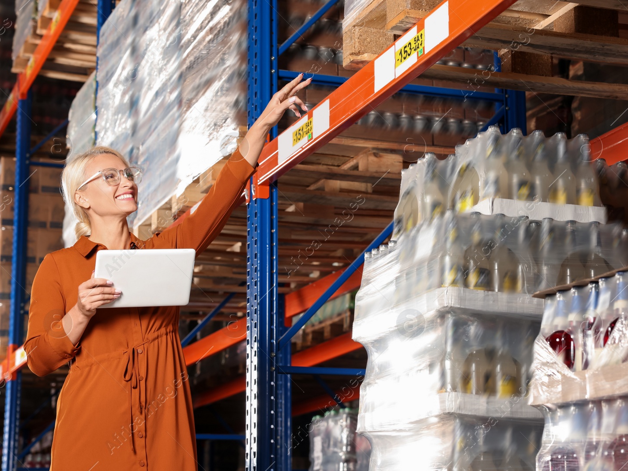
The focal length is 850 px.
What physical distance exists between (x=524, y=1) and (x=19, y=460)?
833 cm

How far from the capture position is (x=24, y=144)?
981 centimetres

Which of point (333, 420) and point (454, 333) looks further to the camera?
point (333, 420)

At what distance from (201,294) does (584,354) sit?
593 cm

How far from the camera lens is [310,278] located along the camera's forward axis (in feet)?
23.5

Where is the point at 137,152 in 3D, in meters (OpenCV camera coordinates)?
(-1.18, -0.56, 5.76)

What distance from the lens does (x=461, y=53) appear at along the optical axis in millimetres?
4231

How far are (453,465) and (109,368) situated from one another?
1.07 m

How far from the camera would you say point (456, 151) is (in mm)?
3081

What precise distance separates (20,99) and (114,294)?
8.32 meters

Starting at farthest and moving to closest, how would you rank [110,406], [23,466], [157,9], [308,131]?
[23,466] > [157,9] > [308,131] > [110,406]

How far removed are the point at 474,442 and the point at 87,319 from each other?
1.19 m

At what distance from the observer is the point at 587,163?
302 cm

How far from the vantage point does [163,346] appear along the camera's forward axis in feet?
8.79

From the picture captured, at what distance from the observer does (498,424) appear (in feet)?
8.46

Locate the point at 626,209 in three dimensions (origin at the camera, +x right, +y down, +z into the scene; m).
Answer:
(1.16, -0.10, 3.16)

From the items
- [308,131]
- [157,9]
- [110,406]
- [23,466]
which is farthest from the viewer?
[23,466]

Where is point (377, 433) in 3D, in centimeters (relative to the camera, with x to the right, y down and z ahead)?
(22, 68, 294)

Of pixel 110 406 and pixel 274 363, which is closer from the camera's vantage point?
pixel 110 406

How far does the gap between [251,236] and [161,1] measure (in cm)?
198

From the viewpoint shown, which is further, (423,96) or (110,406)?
(423,96)

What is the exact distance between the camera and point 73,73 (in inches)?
395

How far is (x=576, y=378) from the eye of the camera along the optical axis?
2.10m
